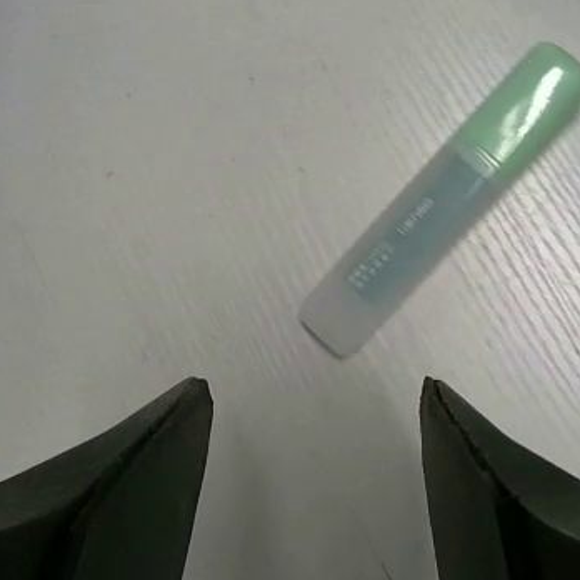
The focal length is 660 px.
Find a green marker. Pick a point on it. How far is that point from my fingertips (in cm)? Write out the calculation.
Where the fingertips would meet: pixel (314, 396), depth ~ 14.9 cm
Green marker: pixel (544, 92), depth ~ 19.8 cm
Forward = object depth - fingertip depth = 19.8 - 14.9 = 4.9 cm
Right of the fingertips ~ 6.8 cm
Down from the fingertips ~ -8.7 cm
Distance = sqrt(forward**2 + right**2 + down**2) = sqrt(4.9**2 + 6.8**2 + (-8.7)**2) = 12.1 cm
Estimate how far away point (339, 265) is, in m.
0.215
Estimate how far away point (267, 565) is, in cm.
22.4
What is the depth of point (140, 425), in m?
0.113
